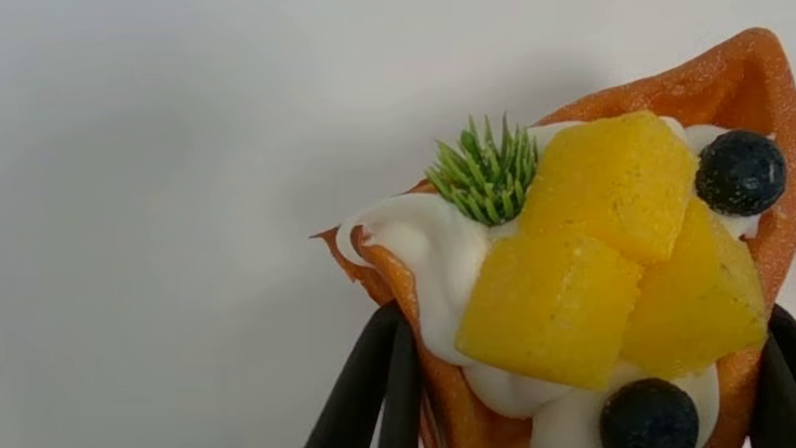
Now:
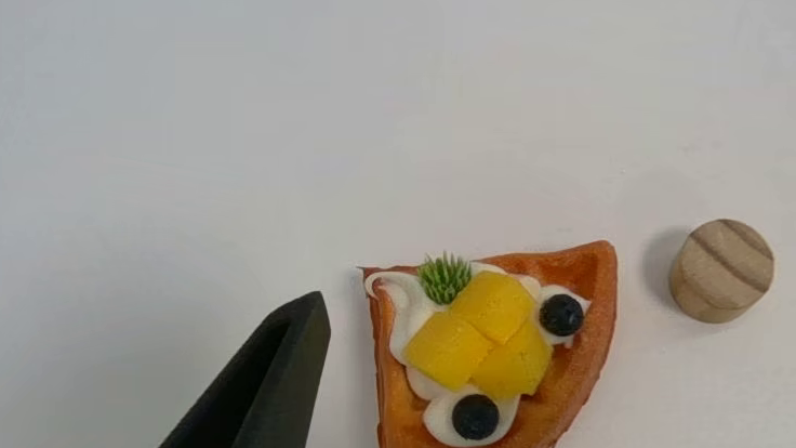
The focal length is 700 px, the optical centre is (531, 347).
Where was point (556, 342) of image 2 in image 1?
moved
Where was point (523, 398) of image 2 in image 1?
moved
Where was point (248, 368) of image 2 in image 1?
on the gripper
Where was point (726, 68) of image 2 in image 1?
out of view
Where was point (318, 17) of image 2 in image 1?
out of view
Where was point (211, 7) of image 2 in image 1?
out of view
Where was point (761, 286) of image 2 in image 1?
out of view
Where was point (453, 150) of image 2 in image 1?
out of view
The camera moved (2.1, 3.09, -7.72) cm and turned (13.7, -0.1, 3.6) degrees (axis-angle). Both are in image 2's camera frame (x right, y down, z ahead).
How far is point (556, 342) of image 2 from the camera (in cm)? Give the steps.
In image 1: it moved, so can't triangulate
Depth: about 21.0 cm
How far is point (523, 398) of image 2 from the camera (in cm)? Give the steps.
In image 1: it moved, so can't triangulate
Depth: about 21.0 cm
